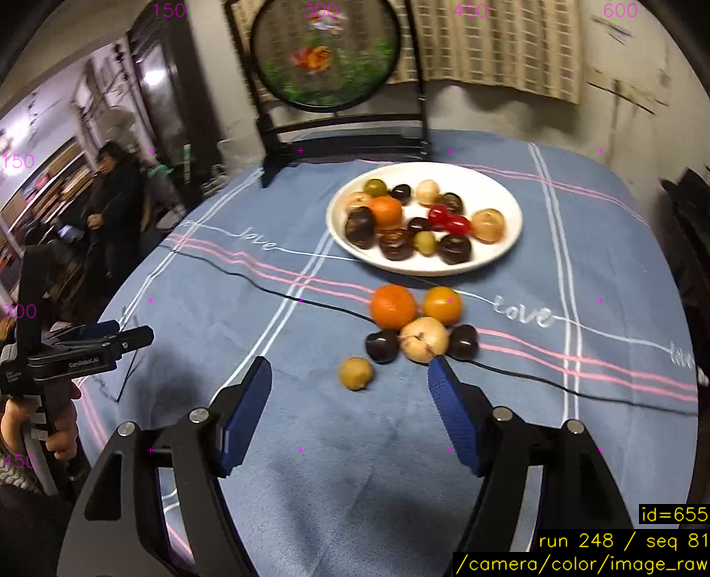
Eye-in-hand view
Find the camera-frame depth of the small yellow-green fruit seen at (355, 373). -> 22 centimetres.
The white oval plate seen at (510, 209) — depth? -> 30 centimetres.
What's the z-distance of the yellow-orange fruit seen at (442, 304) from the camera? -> 23 centimetres.
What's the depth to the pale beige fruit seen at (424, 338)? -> 22 centimetres.
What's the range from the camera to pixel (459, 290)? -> 27 centimetres.
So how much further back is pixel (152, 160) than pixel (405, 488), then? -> 127 centimetres.
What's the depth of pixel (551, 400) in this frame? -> 17 centimetres.
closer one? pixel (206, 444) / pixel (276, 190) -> Pixel (206, 444).
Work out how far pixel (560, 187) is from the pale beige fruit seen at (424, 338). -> 38 centimetres.
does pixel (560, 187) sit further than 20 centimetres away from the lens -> Yep.
